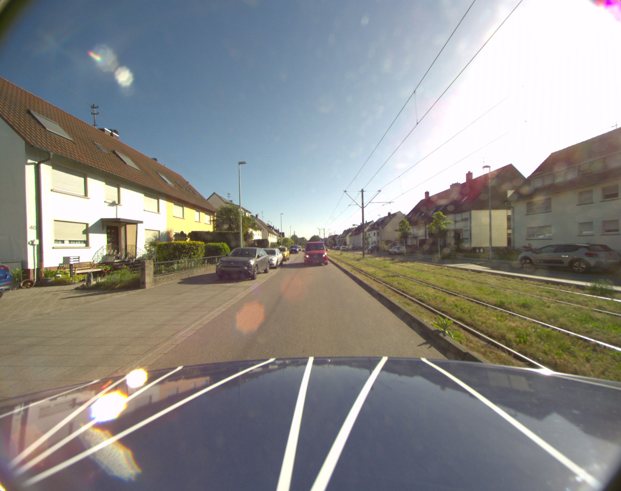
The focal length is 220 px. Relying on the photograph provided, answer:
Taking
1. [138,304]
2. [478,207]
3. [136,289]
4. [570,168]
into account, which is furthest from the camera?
[478,207]

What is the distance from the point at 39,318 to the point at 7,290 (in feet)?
8.24

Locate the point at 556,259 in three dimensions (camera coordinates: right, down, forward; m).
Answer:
(13.06, 0.62, 11.65)

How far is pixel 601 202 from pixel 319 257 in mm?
22598

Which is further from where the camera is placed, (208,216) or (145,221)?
(208,216)

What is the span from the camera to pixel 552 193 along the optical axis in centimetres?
2003

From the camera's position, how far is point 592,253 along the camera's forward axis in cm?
1052

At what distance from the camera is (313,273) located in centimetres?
1324

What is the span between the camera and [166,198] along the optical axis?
18279 mm

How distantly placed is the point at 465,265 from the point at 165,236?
24495mm

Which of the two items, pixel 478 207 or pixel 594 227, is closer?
pixel 594 227

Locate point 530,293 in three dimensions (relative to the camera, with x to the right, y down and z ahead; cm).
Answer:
(702, 147, 700)

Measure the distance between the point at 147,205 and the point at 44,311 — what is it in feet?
41.0

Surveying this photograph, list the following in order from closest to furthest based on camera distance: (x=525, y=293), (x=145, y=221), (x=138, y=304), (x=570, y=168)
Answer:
(x=138, y=304), (x=525, y=293), (x=145, y=221), (x=570, y=168)

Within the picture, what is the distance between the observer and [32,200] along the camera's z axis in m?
9.52

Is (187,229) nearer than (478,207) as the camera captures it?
Yes

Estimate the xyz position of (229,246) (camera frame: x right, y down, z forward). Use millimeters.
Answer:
(-6951, -133, 18368)

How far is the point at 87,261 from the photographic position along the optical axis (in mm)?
11805

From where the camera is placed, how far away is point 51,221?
10194 millimetres

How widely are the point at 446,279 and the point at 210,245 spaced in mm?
15308

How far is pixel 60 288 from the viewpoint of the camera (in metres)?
9.42

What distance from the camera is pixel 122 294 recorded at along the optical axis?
7.98 meters

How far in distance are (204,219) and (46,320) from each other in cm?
2120
